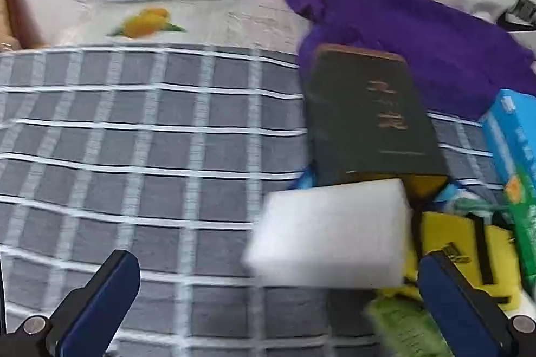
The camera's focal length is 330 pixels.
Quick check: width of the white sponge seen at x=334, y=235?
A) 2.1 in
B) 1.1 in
A) 2.1 in
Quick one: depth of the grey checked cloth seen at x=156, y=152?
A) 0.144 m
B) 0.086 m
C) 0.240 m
C) 0.240 m
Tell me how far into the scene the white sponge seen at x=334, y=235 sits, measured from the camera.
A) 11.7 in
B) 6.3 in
B) 6.3 in
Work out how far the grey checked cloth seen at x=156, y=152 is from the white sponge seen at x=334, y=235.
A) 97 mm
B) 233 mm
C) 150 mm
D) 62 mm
C) 150 mm
